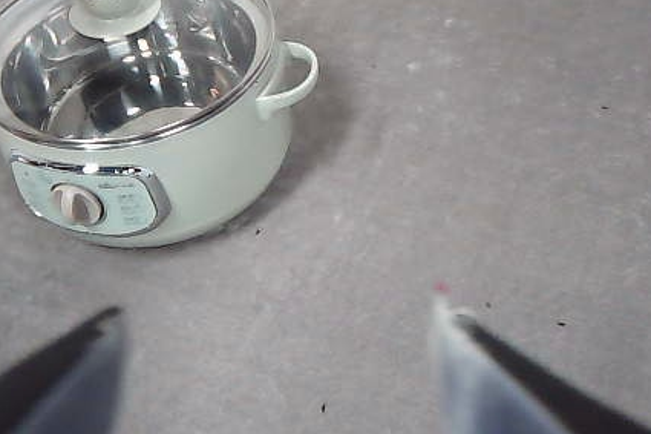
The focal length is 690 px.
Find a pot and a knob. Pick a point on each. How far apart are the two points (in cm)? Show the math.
Pot: pixel (129, 80), depth ≈ 62.9 cm
Knob: pixel (81, 207), depth ≈ 50.0 cm
Offset in the image plane ≈ 11.3 cm
Depth offset = 62.9 - 50.0 = 12.9 cm
Straight-line distance = sqrt(offset in the image plane^2 + depth offset^2) = sqrt(11.3^2 + 12.9^2) = 17.1 cm
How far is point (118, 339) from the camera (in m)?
0.12
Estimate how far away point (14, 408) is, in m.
0.09
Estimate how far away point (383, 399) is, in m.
0.48
